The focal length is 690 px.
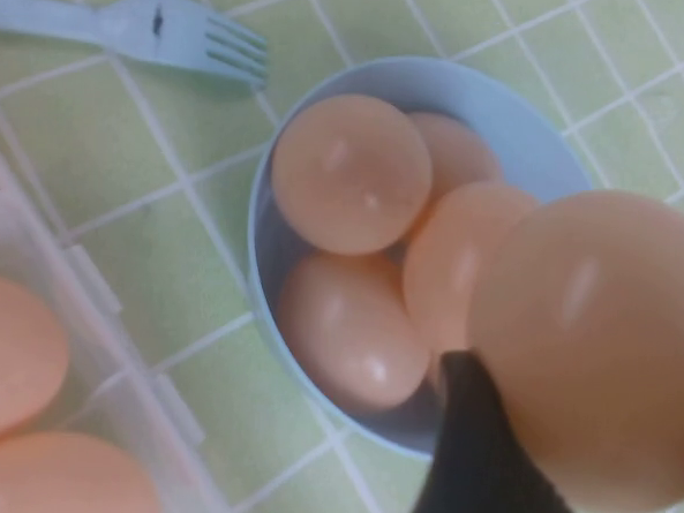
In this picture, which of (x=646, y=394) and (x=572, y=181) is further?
(x=572, y=181)

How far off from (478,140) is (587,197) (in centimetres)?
11.3

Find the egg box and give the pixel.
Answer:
(43,254)

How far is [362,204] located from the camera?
0.176 meters

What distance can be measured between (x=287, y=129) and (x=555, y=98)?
157 millimetres

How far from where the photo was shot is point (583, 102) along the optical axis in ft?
1.006

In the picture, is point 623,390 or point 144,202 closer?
point 623,390

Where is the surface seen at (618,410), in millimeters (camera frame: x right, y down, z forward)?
(38, 21, 96)

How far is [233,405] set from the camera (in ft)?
0.710

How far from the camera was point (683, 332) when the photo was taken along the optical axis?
0.096 m

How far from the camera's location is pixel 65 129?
222 millimetres

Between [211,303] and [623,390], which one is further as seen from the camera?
[211,303]

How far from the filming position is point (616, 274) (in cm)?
10.2

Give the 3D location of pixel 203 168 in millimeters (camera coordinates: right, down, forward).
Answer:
(-47, -30, 235)

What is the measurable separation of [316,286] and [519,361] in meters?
0.098

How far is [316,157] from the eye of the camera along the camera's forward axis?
179 mm

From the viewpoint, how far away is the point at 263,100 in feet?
0.821

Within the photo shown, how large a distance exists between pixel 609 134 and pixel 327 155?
178 millimetres
